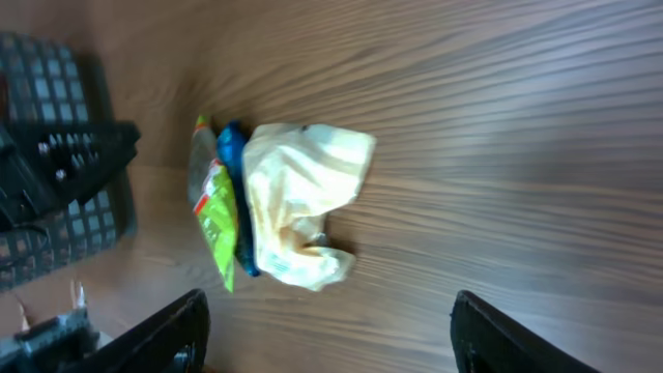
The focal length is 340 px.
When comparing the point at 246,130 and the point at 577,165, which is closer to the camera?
the point at 577,165

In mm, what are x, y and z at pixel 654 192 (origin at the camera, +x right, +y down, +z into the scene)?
(214, 5, 219)

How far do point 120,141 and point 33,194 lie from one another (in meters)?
0.069

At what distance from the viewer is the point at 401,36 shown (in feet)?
0.952

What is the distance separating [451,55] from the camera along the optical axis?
0.271 metres

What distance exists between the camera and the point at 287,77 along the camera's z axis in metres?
0.366

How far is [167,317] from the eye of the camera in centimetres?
7.4

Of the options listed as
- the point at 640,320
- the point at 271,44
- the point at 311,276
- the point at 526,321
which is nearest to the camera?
the point at 640,320

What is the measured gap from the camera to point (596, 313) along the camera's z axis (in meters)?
0.250

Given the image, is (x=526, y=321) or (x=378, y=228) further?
(x=378, y=228)

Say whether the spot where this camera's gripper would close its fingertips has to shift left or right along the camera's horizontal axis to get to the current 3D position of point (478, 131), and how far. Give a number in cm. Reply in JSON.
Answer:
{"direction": "right", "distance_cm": 12.1}

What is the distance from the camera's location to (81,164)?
0.834 ft

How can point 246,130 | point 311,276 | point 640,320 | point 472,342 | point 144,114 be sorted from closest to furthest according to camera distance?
point 472,342 < point 640,320 < point 311,276 < point 246,130 < point 144,114

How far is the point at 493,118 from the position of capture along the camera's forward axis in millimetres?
263

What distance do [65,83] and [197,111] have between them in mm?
244

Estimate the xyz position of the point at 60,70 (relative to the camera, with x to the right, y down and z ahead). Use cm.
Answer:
(-41.3, -17.5, 51.3)

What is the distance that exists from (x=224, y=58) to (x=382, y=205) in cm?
26.7

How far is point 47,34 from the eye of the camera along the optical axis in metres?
0.685

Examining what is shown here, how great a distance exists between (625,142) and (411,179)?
15.1 centimetres

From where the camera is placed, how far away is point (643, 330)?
236mm

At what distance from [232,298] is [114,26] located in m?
0.473

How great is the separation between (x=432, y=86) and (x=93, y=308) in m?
0.967

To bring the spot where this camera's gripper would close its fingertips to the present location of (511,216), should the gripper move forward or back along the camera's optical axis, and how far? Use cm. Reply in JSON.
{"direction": "forward", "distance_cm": 17.4}

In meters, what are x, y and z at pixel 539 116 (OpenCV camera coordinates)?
(0.155, -0.050, 0.246)

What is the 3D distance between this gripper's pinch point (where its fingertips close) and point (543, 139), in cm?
23.1

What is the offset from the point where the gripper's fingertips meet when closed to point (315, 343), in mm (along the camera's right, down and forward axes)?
(-16, 164, 325)

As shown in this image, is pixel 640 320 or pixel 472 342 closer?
pixel 472 342
